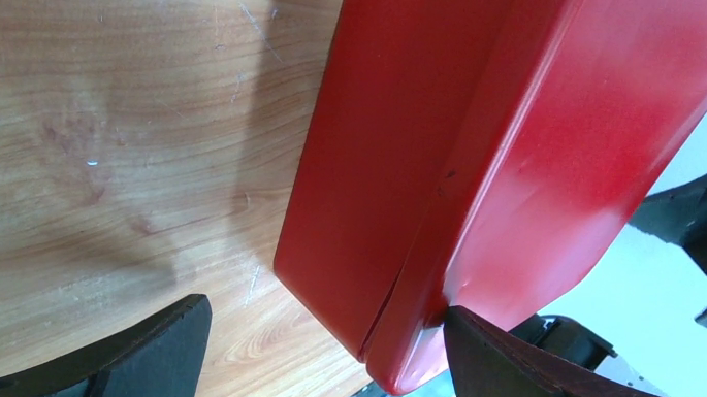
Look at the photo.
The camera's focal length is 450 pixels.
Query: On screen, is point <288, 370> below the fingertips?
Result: yes
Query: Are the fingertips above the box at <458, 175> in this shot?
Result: no
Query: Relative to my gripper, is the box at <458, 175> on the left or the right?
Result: right
